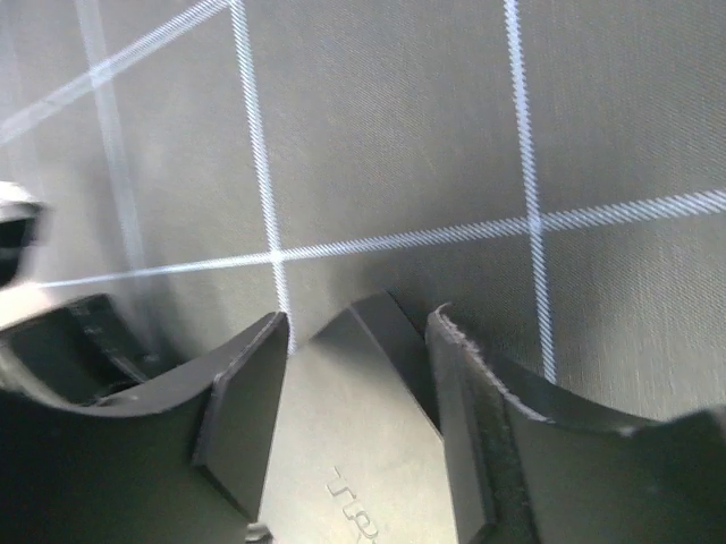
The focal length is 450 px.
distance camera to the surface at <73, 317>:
209 mm.
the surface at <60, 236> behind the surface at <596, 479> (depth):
237 mm.
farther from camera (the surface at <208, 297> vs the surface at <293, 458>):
The surface at <208, 297>.
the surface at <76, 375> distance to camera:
193 mm.
